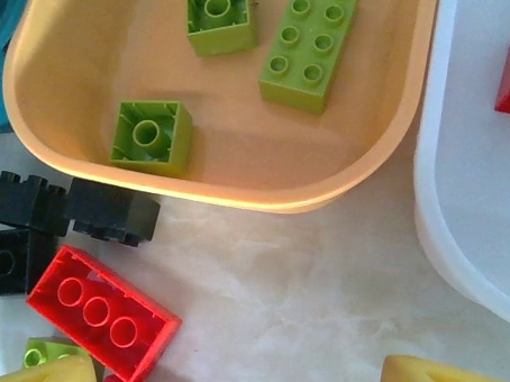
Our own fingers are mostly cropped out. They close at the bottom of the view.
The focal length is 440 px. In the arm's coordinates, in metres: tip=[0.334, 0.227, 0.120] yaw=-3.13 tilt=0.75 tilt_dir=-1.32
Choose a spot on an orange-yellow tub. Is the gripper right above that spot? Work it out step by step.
Orange-yellow tub: at (90, 38)
Where the gripper would land: (289, 355)
Gap right in the image ≈ -0.090 m
Gap up in the image ≈ 0.153 m
Image right, in the arm's axes = (cos(yaw), sin(yaw)) = (cos(-3.13), sin(-3.13)) = (-1.000, -0.012)
Image up, in the arm's axes = (-sin(yaw), cos(yaw)) = (0.012, -1.000)
Move = gap right * image right + gap up * image up = -0.090 * (-1.000, -0.012) + 0.153 * (0.012, -1.000) = (0.092, -0.152) m
New position = tip + move = (0.334, 0.227) + (0.092, -0.152) = (0.426, 0.075) m
Length of the move = sqrt(0.092^2 + (-0.152)^2) = 0.178 m
Lined up (within 0.02 m)? 0.178 >= 0.02, so no
